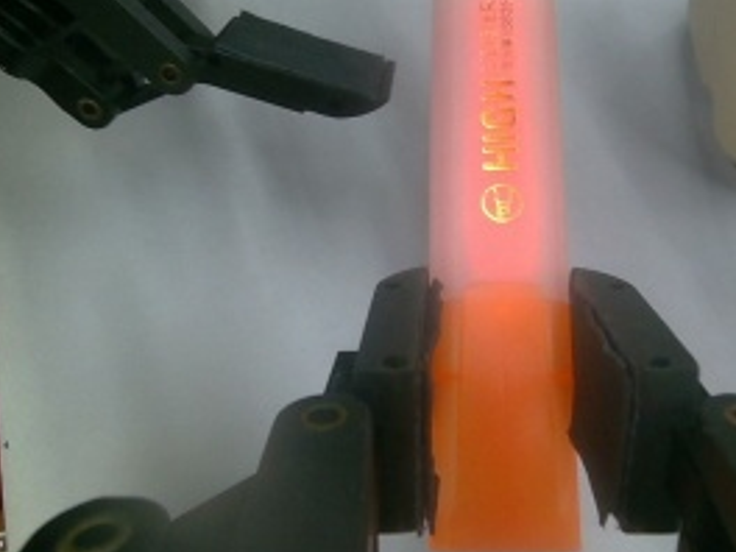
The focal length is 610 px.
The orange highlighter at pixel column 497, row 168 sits 87 mm from the camera.
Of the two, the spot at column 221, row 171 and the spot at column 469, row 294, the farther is the spot at column 221, row 171.
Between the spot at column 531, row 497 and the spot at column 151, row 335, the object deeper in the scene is the spot at column 151, row 335.
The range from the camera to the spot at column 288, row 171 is 201 mm.
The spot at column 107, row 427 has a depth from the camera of 186 mm.
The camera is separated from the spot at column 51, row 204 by 216 mm.
